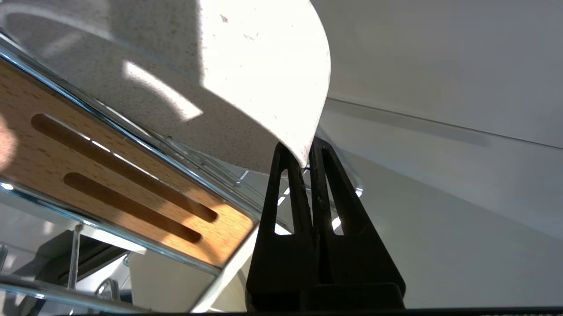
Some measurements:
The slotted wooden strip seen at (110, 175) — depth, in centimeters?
Its depth is about 15.2 cm.

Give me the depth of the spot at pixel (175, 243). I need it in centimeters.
That's 18.7 cm.

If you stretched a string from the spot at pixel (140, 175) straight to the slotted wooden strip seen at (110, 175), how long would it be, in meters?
Estimated: 0.015 m.

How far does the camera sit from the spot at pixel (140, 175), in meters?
0.160 m from the camera.

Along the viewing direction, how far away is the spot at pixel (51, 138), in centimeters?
That's 13.3 cm.

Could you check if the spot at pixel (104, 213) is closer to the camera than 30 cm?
yes

